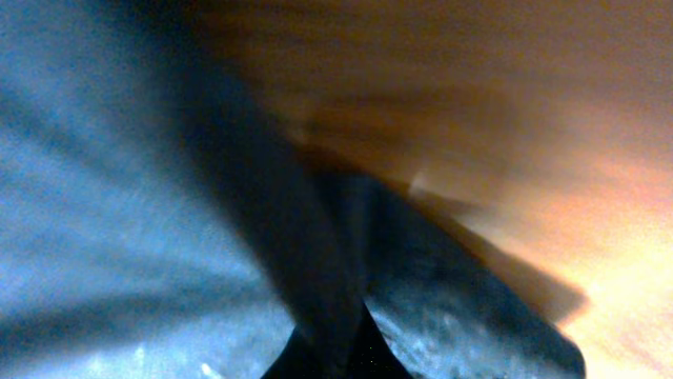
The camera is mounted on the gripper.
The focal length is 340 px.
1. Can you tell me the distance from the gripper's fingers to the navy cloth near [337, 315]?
1.9 centimetres
